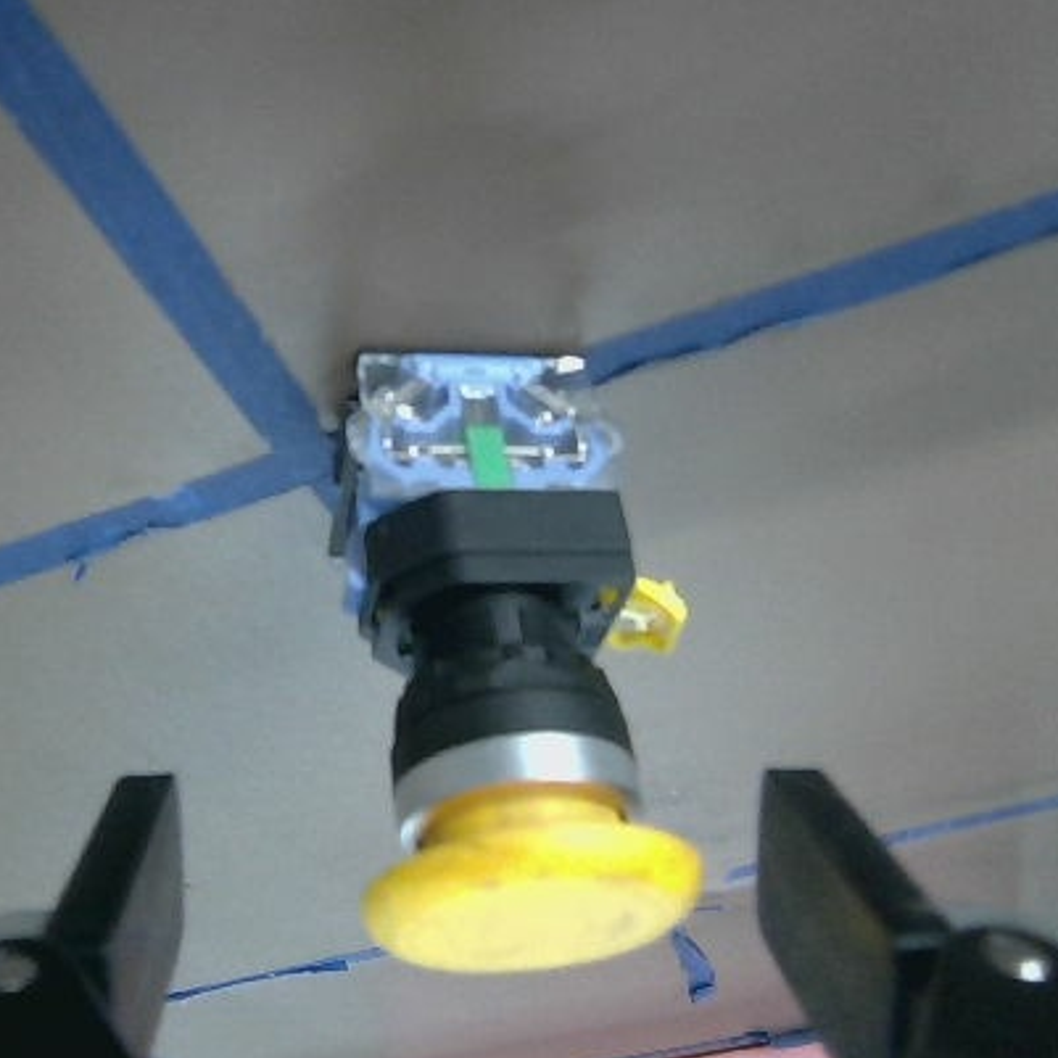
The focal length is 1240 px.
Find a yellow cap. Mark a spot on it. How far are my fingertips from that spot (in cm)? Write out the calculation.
Where the fingertips would meet: pixel (468, 812), depth ≈ 15.9 cm
Yellow cap: pixel (531, 874), depth ≈ 12.9 cm
Forward = object depth - fingertip depth = 12.9 - 15.9 = -3.0 cm
Right of the fingertips ≈ 0.4 cm
Down from the fingertips ≈ -0.1 cm
Distance = √(forward² + right² + down²) = √((-3.0)² + 0.4² + (-0.1)²) = 3.0 cm
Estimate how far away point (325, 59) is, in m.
0.137
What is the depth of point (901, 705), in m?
0.287
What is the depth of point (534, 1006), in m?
0.475
